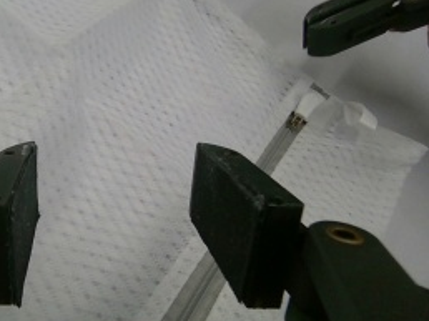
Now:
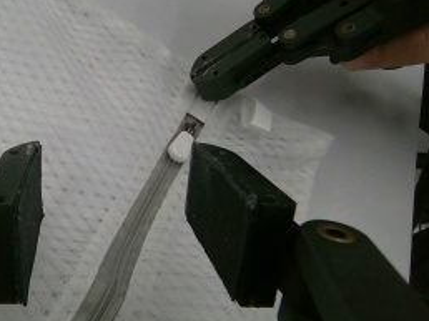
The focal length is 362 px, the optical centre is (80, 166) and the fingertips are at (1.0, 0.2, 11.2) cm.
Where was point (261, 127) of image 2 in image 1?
[368, 125]
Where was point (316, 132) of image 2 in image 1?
[411, 141]
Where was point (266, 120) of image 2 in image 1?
[373, 121]
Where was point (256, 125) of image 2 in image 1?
[363, 123]
